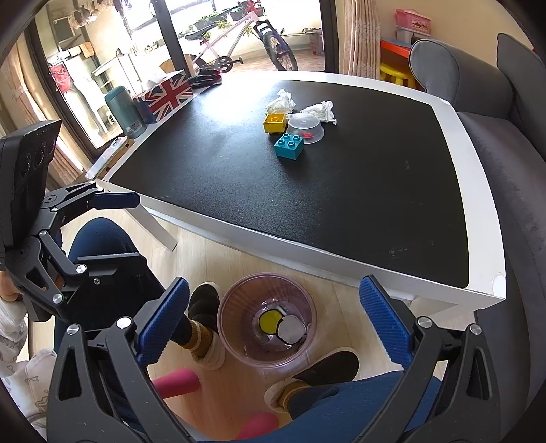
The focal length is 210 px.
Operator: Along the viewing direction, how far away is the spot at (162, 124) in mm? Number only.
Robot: 455
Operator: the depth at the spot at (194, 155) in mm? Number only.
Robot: 333
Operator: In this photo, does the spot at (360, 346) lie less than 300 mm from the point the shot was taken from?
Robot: No
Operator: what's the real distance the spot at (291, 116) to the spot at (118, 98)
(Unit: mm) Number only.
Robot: 435
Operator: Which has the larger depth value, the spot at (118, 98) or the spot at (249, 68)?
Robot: spot at (249, 68)
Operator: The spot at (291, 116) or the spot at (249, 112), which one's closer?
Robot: spot at (291, 116)
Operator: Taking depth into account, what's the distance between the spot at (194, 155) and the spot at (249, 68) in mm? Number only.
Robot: 2065
